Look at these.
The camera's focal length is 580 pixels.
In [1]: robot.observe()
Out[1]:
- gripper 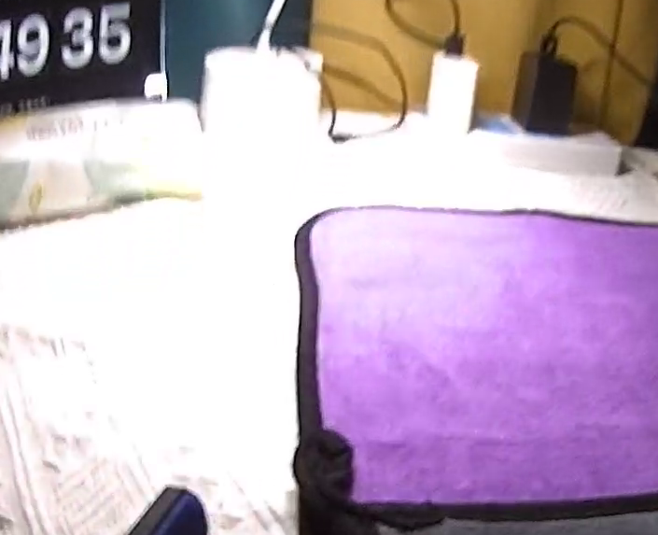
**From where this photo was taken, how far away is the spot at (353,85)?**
The photo places the spot at (353,85) at a depth of 49.2 cm.

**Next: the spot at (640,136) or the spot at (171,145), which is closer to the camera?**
Between the spot at (640,136) and the spot at (171,145), the one that comes first in depth is the spot at (171,145).

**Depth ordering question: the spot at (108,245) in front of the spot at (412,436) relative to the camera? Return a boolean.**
False

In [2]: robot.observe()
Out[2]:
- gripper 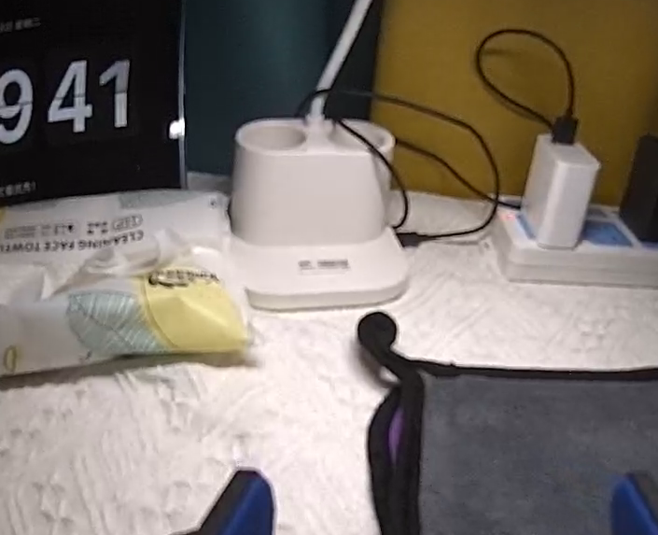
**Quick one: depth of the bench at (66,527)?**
The scene depth at the bench at (66,527) is 17.9 cm.

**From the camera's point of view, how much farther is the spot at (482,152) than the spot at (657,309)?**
Behind the spot at (657,309), at a greater camera distance, sits the spot at (482,152), by 6.7 cm.

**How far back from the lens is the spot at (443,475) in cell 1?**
Seen from the camera, the spot at (443,475) in cell 1 lies at a depth of 18.1 cm.

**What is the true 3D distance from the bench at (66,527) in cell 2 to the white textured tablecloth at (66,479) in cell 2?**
The Euclidean distance from the bench at (66,527) in cell 2 to the white textured tablecloth at (66,479) in cell 2 measures 2.2 cm.

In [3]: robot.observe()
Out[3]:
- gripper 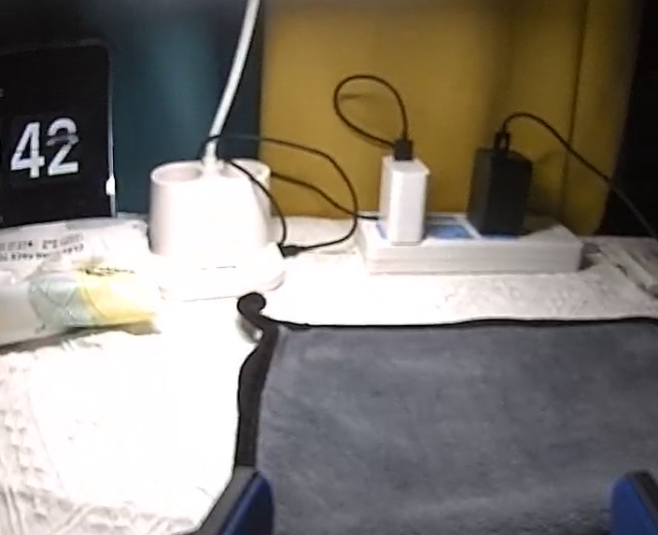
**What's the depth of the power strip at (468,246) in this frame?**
The camera's distance to the power strip at (468,246) comes out to 43.8 cm.

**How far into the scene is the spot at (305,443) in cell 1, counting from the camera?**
The depth of the spot at (305,443) in cell 1 is 18.5 cm.

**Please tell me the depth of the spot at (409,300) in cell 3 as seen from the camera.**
The spot at (409,300) in cell 3 lies at roughly 39.8 cm from the camera.

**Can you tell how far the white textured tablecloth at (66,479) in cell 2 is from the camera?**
The camera sees the white textured tablecloth at (66,479) in cell 2 at a depth of 19.7 cm.

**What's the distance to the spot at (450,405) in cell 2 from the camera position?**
The spot at (450,405) in cell 2 appears at a camera distance of 23.0 cm.

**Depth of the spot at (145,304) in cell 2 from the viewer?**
Seen from the camera, the spot at (145,304) in cell 2 lies at a depth of 23.8 cm.

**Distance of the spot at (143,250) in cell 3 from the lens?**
The depth of the spot at (143,250) in cell 3 is 38.4 cm.

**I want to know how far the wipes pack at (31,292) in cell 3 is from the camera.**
Looking through the camera, the wipes pack at (31,292) in cell 3 is about 30.6 cm away.

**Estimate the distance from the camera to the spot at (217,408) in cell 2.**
The spot at (217,408) in cell 2 lies at roughly 23.4 cm from the camera.

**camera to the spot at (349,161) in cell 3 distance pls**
The spot at (349,161) in cell 3 has a depth from the camera of 48.7 cm.

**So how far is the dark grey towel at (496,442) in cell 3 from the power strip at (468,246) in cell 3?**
The distance separating the dark grey towel at (496,442) in cell 3 and the power strip at (468,246) in cell 3 is roughly 21.4 cm.

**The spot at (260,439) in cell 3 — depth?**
The scene depth at the spot at (260,439) in cell 3 is 23.8 cm.

